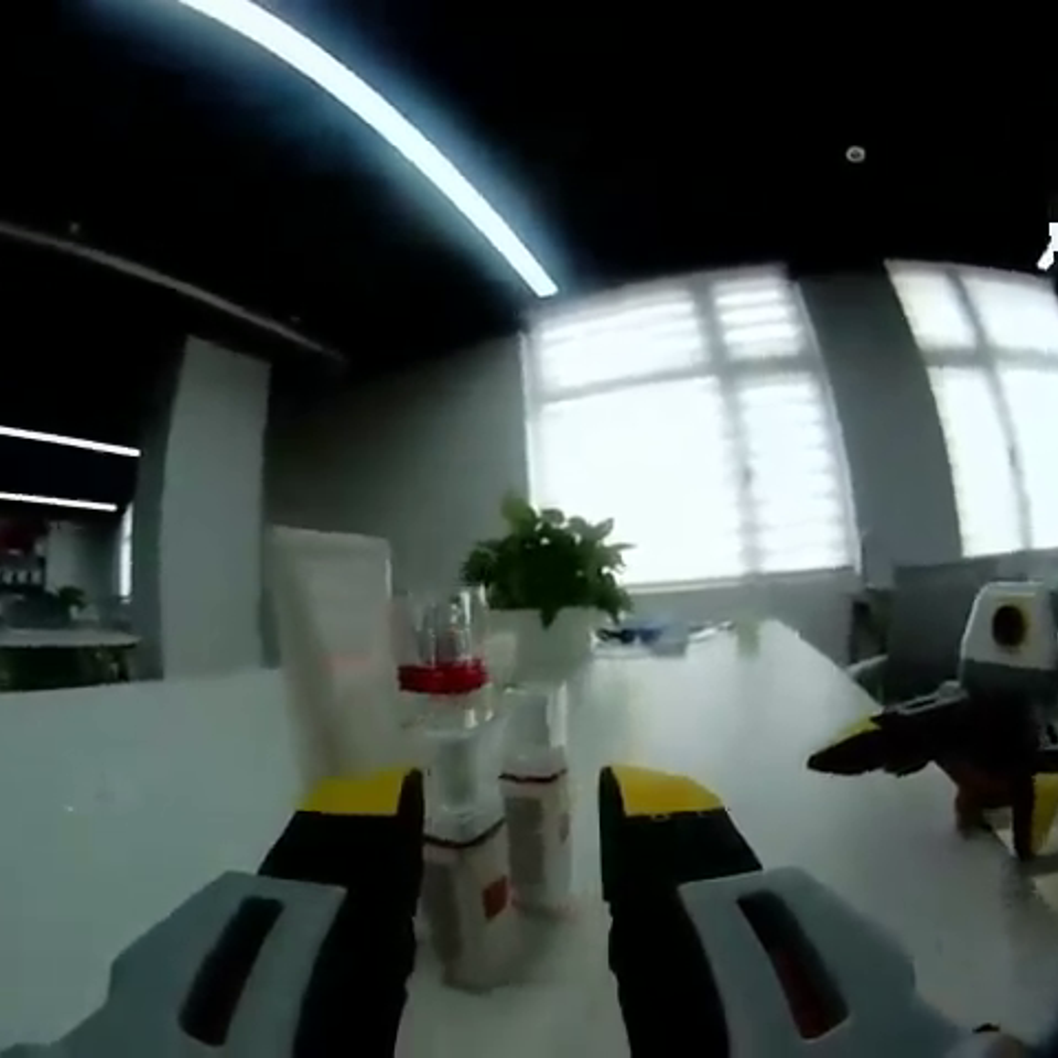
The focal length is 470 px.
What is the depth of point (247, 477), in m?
2.547
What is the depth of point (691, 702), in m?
0.584
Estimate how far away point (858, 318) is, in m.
1.804
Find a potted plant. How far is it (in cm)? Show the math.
Location: (547, 574)
Edge pixels: (493, 538), (593, 624)
Size in the image = √((593 - 493)² + (624 - 538)²) = 132 px
Physical size ≈ 28.3 cm
Depth = focal length · physical size / size in the image = 470 · 28.3 / 132 = 100.8 cm
